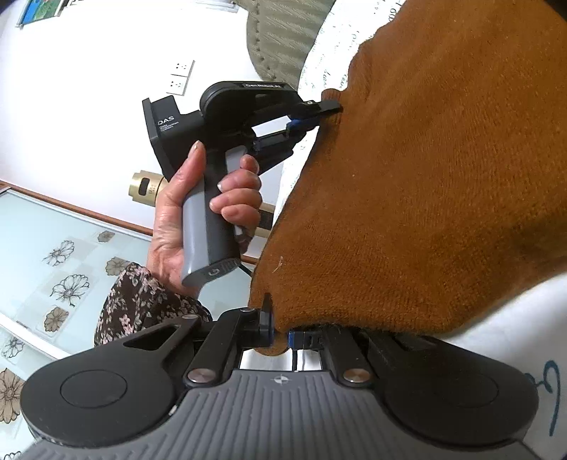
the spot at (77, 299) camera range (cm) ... 68.9
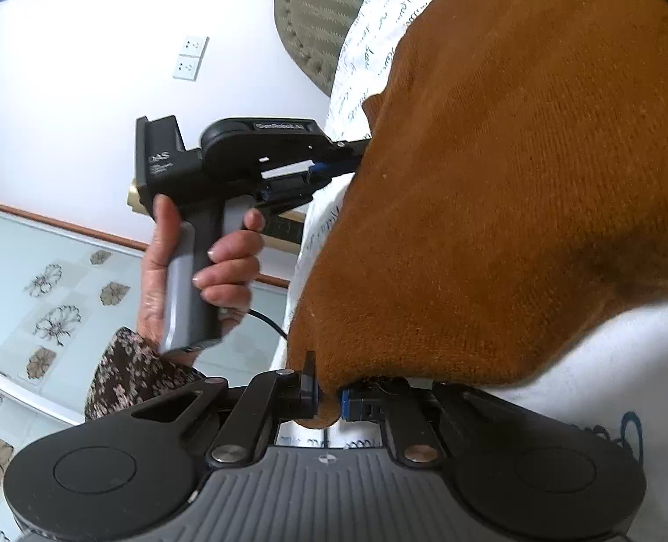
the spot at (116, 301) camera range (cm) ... 88.2
